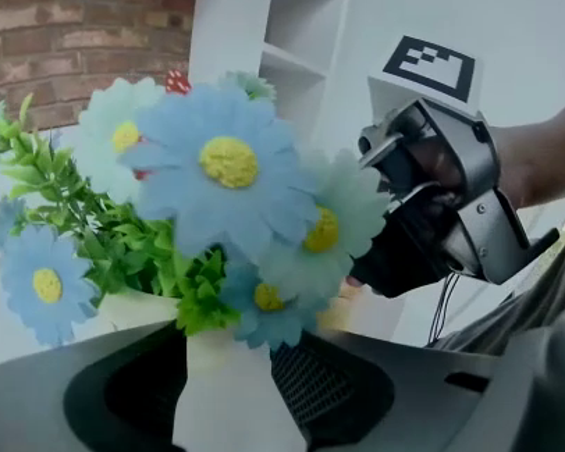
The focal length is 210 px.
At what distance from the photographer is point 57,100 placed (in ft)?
0.809

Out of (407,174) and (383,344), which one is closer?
(383,344)

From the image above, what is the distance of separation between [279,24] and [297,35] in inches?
3.20

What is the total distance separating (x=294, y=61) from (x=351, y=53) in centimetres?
19.8

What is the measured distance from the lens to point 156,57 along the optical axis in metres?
0.379

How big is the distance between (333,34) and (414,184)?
22.88 inches

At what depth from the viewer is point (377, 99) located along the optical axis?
0.124 metres

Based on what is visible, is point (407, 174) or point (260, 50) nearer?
point (407, 174)

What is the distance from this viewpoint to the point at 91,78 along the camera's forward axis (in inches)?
11.18

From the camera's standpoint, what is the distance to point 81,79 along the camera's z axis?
0.268 meters

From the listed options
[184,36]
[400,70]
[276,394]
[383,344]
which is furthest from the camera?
[184,36]

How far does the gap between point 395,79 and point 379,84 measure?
0.034ft

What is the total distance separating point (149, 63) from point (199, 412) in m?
0.667

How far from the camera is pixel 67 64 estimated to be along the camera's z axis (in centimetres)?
22.4

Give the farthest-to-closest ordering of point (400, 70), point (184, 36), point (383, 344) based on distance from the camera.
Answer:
point (184, 36), point (400, 70), point (383, 344)

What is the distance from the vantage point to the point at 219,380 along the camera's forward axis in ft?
0.444

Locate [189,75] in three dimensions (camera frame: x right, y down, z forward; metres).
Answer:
(-0.210, -0.378, 0.415)

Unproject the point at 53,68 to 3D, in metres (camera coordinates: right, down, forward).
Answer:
(-0.455, -0.342, 0.203)

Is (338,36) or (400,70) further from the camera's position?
(338,36)

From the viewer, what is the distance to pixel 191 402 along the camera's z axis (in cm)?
11.6

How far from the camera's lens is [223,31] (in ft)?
1.028

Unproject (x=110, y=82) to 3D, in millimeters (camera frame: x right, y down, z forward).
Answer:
(-387, -349, 326)

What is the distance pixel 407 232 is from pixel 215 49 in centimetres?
47.5
